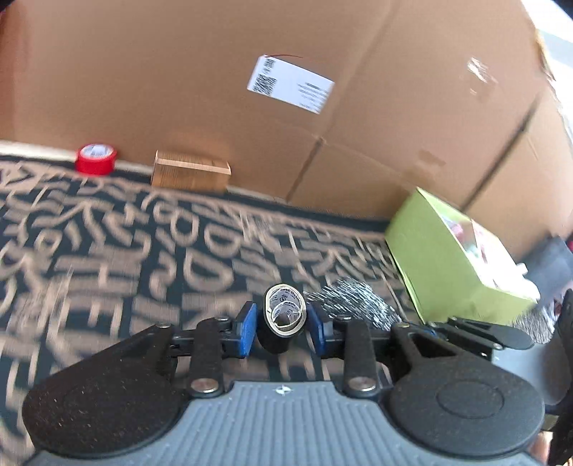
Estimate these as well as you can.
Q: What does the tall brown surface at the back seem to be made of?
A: Cardboard
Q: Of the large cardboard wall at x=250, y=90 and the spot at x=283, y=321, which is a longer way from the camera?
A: Farther: the large cardboard wall
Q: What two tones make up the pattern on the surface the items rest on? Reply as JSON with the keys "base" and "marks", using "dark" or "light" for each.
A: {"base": "dark", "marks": "light"}
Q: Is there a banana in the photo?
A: No
